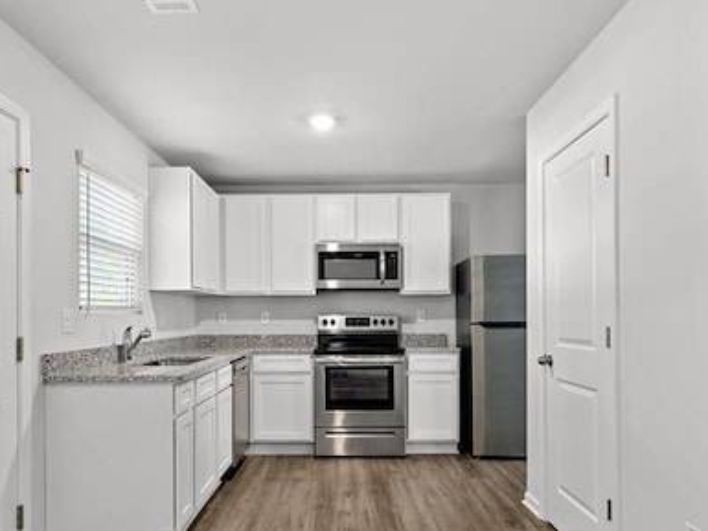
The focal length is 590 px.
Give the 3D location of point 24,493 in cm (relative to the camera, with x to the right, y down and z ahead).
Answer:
(-148, 102, 254)

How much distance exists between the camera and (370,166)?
5120 millimetres

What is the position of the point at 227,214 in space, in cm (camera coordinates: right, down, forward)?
(-117, -47, 539)

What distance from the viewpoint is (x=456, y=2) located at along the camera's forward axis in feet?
8.05

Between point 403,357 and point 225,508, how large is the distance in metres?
2.02

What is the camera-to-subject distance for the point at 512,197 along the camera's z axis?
19.1 feet

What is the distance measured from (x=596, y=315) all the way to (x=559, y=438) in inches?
31.5

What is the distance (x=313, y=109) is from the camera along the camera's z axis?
144 inches

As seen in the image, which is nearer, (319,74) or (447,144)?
(319,74)

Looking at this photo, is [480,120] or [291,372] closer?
[480,120]

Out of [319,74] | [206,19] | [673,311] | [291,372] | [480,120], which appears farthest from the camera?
[291,372]

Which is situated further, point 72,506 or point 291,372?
point 291,372

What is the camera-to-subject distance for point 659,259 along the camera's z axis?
2.21 m

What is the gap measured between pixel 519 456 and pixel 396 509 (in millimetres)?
1660

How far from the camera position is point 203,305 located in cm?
565

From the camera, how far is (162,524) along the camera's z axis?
2.74m

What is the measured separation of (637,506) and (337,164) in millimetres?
3488

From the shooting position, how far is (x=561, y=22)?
2.65 metres

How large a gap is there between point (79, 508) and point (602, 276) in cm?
267

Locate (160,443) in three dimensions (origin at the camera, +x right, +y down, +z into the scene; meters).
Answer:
(-0.93, 0.86, 2.77)

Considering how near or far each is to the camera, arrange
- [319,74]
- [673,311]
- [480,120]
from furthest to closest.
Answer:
[480,120] → [319,74] → [673,311]

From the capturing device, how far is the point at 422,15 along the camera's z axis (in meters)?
2.55

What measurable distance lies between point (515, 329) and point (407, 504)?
185 centimetres
